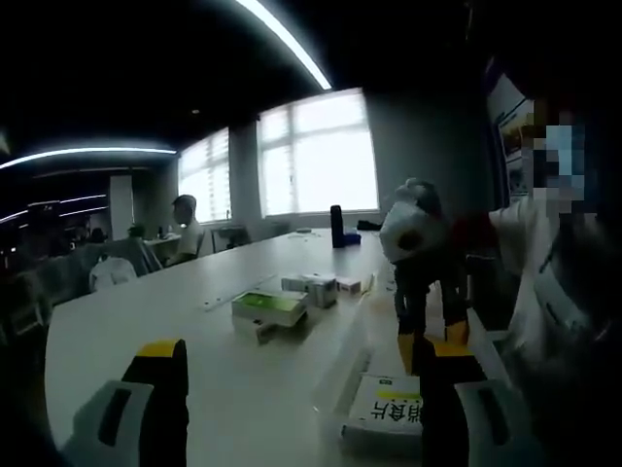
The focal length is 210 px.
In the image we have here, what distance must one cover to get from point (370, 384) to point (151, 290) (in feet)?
2.419

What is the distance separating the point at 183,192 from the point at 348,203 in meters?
3.698

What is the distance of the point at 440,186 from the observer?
200.2 centimetres

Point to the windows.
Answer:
(317, 156)

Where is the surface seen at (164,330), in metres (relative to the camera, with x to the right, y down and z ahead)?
(-0.304, 0.174, 0.331)

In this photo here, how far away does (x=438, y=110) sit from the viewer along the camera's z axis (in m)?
1.760

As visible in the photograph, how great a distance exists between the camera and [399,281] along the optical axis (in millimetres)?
221

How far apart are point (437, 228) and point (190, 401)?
1.158 feet

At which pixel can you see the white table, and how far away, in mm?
(243, 388), 209 mm

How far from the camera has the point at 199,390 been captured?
0.638 ft

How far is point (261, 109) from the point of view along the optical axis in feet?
9.160

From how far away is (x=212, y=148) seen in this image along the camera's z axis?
11.140 ft

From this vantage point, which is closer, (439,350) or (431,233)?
(439,350)

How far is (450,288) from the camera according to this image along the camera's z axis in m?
0.172

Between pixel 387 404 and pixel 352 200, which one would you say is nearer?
pixel 387 404

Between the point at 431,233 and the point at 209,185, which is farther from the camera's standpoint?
the point at 209,185

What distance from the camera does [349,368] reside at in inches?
9.56

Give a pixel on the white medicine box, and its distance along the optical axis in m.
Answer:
(387,413), 0.107 m

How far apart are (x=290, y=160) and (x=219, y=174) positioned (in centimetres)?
150.6

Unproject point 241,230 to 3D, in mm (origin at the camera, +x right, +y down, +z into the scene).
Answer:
(-947, -243, 2798)
